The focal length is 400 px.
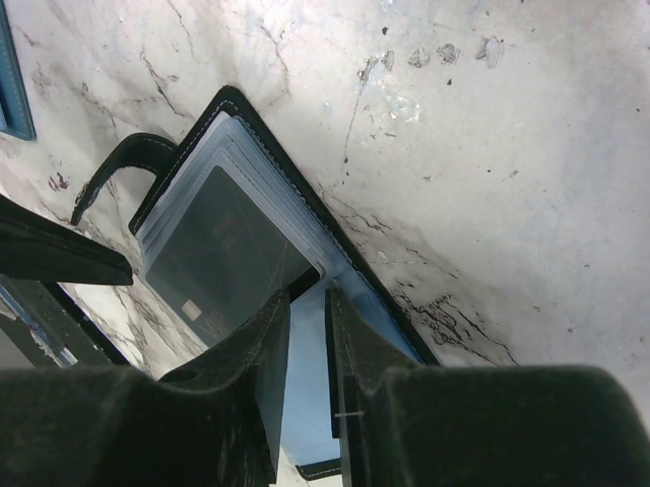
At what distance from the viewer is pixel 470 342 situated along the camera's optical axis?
0.135 metres

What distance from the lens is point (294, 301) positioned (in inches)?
5.96

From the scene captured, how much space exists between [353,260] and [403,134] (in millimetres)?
48

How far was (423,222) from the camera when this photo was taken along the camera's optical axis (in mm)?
126

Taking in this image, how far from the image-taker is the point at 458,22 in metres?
0.100

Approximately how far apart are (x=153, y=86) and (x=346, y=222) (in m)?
0.098

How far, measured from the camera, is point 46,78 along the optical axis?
19.4 cm

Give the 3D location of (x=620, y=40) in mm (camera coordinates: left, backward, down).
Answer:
(-64, -87, -46)

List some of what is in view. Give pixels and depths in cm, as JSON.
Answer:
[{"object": "card", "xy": [218, 255], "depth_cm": 15.9}]

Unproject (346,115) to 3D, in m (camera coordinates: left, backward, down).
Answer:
(-0.006, -0.125, -0.041)

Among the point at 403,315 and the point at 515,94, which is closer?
the point at 515,94

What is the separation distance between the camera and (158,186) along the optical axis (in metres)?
0.173

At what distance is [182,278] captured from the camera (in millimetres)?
176

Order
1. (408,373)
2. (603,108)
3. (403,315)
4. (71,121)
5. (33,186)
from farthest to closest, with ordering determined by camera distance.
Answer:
1. (33,186)
2. (71,121)
3. (403,315)
4. (603,108)
5. (408,373)

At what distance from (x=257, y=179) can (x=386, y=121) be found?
48mm

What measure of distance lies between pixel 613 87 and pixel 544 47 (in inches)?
0.72

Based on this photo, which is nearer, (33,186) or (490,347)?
(490,347)

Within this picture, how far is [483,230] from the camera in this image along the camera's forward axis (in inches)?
4.64
